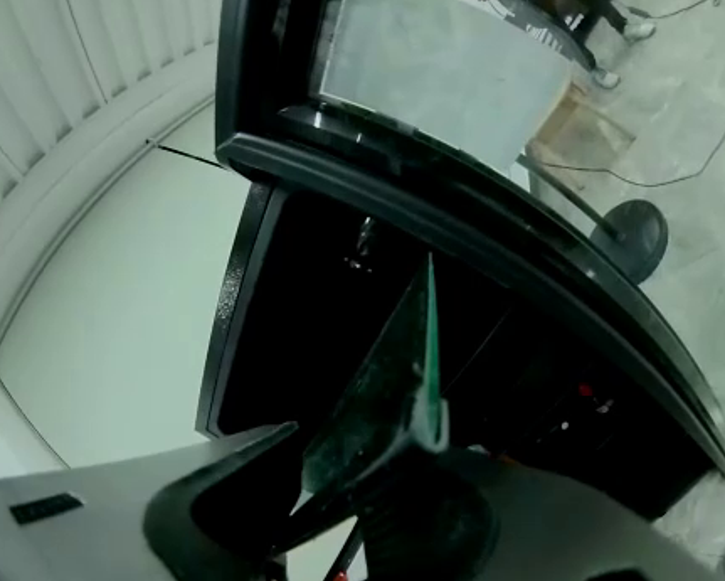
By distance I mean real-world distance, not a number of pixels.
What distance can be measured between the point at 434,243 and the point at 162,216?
1422mm

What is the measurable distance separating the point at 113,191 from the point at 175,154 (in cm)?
43.6

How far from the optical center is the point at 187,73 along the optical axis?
119.5 cm

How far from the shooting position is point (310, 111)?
0.106 m

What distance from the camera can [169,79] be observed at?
3.677 feet

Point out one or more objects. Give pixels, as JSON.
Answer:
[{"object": "shelf", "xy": [386, 379]}, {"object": "fridge", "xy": [293, 278]}]

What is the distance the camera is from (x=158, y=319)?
34.36 inches

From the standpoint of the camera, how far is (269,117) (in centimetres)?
10.4

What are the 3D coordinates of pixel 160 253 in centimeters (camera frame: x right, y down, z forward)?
(-94.0, -18.1, 96.8)

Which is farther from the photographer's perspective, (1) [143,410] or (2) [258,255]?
(1) [143,410]

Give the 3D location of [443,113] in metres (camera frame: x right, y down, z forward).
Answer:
(0.038, -0.078, 0.101)

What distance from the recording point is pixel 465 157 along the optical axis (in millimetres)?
114

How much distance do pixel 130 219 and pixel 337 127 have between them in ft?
4.912

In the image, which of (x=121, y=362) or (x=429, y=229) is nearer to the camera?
(x=429, y=229)

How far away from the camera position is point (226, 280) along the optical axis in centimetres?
20.0

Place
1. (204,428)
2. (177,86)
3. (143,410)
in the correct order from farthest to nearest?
1. (177,86)
2. (143,410)
3. (204,428)

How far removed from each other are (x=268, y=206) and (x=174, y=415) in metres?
1.047

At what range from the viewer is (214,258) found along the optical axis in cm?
103.0
